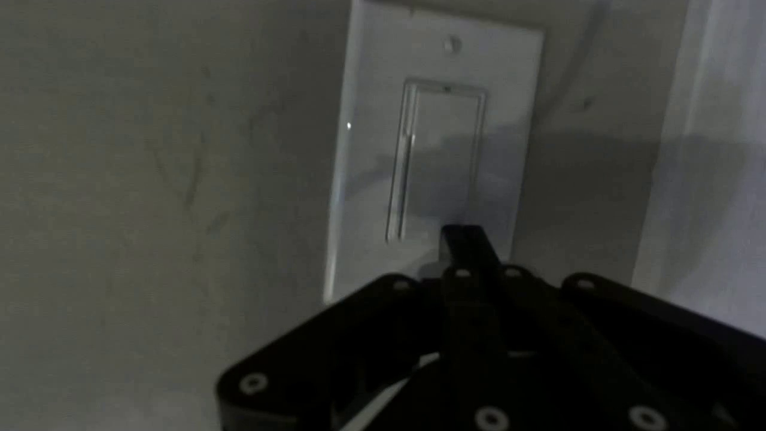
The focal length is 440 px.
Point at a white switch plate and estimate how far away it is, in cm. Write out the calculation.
Location: (440, 73)
Edges: (337, 149), (521, 176)
Apparent size = sqrt((521 - 337)^2 + (176 - 149)^2) = 186 px
Physical size ≈ 8.0 cm
Distance = focal length * physical size / apparent size = 440 * 8.0 / 186 = 18.9 cm
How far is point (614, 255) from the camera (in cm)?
20.7
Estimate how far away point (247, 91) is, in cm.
16.6
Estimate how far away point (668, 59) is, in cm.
19.7
